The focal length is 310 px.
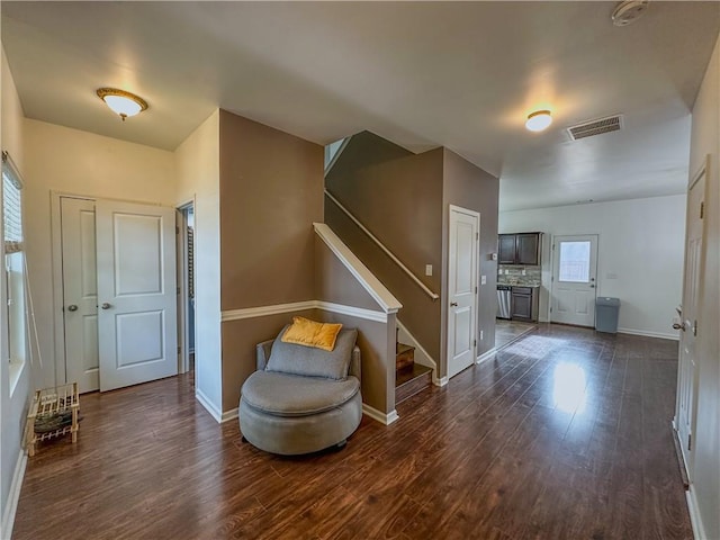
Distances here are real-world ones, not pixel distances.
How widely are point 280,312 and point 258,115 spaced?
1.82 meters

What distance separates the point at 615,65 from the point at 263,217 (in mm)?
2824

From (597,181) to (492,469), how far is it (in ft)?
15.5

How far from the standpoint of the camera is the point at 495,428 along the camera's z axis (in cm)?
268

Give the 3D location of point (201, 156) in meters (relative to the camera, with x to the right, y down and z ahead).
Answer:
(-1.51, -1.08, 2.97)

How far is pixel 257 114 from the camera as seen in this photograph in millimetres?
2725

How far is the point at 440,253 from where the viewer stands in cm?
354

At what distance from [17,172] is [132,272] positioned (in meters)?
1.36

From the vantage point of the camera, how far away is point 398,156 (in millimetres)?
3895

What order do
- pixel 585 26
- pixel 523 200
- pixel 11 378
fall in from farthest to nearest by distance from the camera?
1. pixel 523 200
2. pixel 11 378
3. pixel 585 26

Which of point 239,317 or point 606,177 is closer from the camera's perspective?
point 239,317

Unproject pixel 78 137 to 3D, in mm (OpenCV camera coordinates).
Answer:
(-2795, -1311, 3098)

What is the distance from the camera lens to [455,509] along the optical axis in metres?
1.81

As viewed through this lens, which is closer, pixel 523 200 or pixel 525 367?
pixel 525 367

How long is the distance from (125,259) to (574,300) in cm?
794

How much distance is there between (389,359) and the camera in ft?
8.98

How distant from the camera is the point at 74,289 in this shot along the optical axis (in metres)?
3.15

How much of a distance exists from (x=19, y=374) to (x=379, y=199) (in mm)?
3680

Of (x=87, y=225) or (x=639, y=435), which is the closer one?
(x=639, y=435)

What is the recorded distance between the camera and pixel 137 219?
344cm

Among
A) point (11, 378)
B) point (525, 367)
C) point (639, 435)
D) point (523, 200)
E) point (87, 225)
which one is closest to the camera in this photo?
point (11, 378)

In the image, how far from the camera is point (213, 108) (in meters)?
2.63

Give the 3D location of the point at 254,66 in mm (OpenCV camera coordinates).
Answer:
(-693, -1337, 2057)
